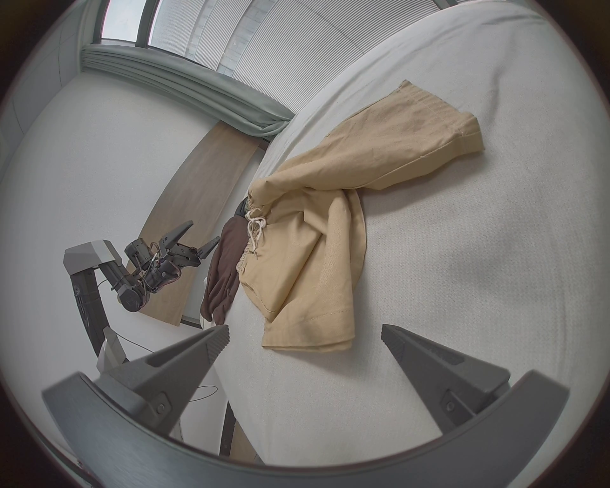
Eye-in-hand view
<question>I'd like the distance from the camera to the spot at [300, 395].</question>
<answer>Around 12.8 cm</answer>
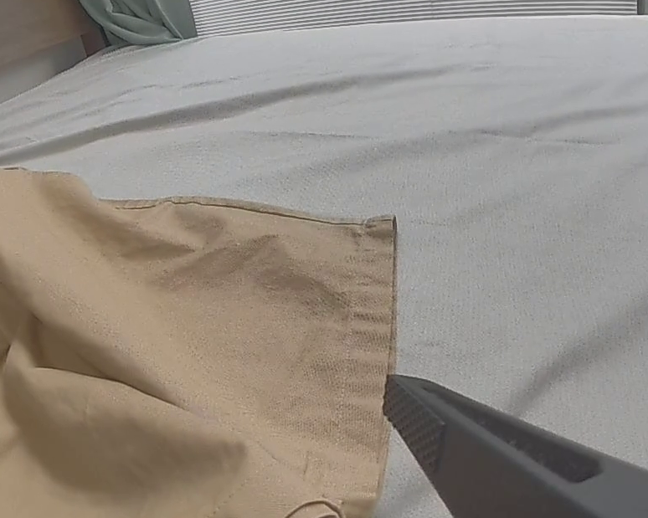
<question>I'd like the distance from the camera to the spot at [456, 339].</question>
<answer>Around 24.9 cm</answer>
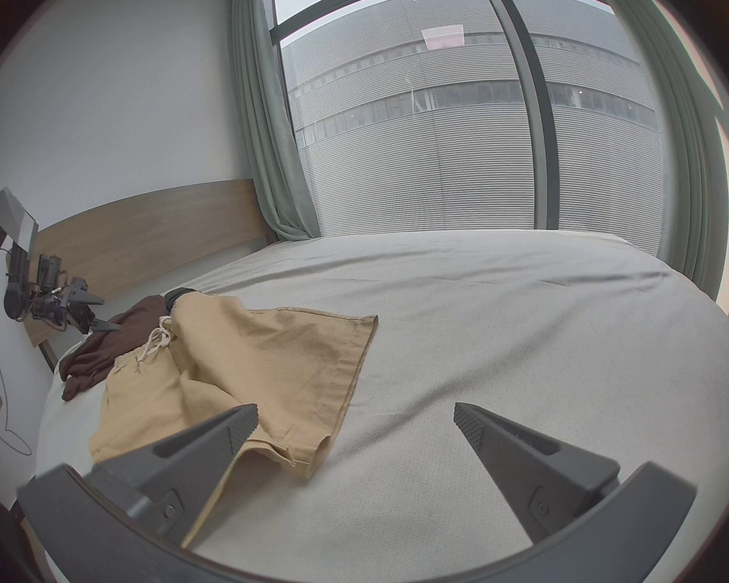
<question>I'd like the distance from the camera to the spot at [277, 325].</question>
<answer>Around 32.3 cm</answer>
